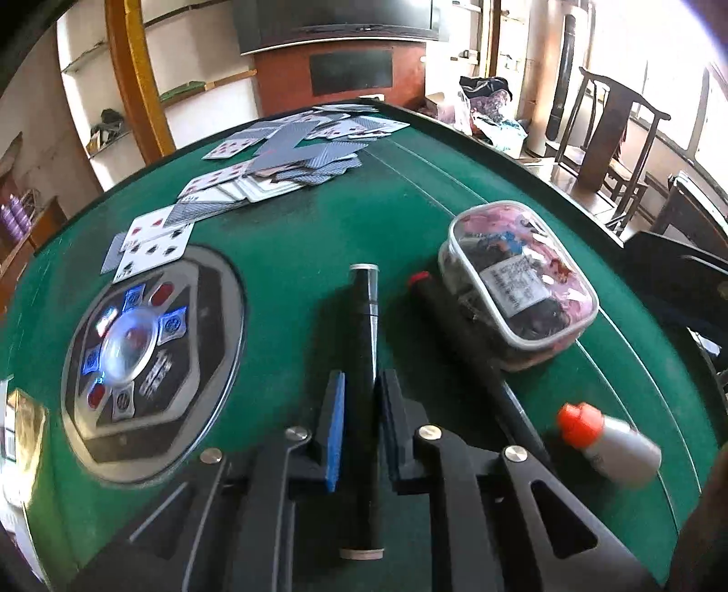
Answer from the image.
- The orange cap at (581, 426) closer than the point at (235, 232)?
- yes
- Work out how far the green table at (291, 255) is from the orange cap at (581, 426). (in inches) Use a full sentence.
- The real-world distance between the green table at (291, 255) and the orange cap at (581, 426) is approximately 7.9 in.
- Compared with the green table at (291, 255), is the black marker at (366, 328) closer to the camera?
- yes
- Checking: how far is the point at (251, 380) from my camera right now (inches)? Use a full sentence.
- The camera is separated from the point at (251, 380) by 5.3 in.
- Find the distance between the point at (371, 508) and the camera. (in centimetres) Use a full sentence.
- In camera coordinates, the point at (371, 508) has a depth of 9.0 cm.
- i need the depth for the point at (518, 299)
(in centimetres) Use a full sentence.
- Along the camera's viewing axis, the point at (518, 299) is 12.3 cm out.
